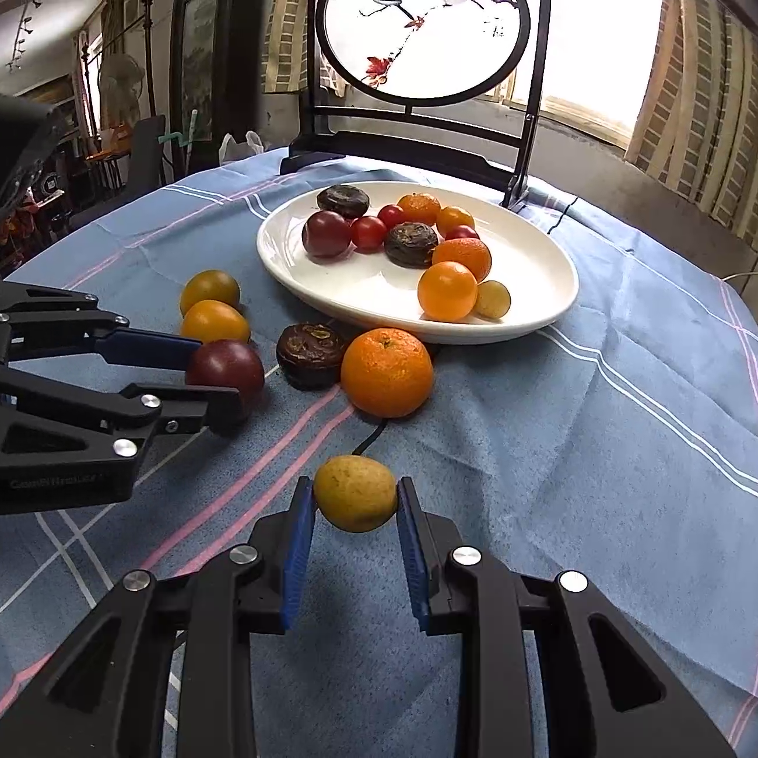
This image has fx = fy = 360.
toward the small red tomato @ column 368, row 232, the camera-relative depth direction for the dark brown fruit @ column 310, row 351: farther
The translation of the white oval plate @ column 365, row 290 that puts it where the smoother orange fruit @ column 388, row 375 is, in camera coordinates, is 0.008 m right, 0.066 m down and 0.085 m back.
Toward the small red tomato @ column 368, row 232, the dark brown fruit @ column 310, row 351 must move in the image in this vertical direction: up.
